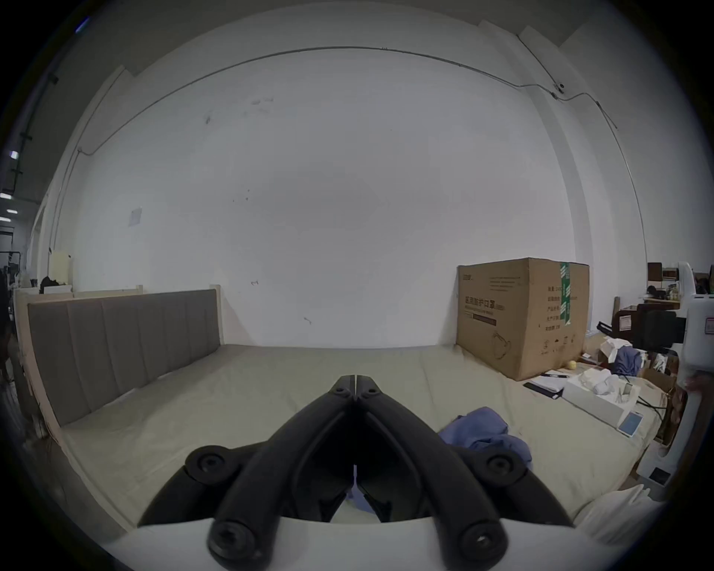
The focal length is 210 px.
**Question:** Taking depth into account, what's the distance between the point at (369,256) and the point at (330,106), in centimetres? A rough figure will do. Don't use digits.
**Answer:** One hundred eighteen centimetres

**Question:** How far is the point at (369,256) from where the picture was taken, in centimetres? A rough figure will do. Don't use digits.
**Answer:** One hundred twenty-one centimetres

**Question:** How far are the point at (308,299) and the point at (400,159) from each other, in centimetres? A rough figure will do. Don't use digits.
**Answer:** One hundred six centimetres

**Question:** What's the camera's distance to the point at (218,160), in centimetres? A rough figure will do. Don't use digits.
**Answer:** One hundred sixteen centimetres

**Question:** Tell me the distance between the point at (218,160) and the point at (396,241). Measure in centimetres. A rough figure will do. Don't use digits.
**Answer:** One hundred forty-one centimetres

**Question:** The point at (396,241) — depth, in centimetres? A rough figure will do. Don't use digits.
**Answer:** One hundred twenty-one centimetres

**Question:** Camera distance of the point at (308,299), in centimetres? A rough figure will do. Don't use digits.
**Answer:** One hundred twenty centimetres

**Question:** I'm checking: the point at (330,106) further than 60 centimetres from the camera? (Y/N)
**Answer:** Y

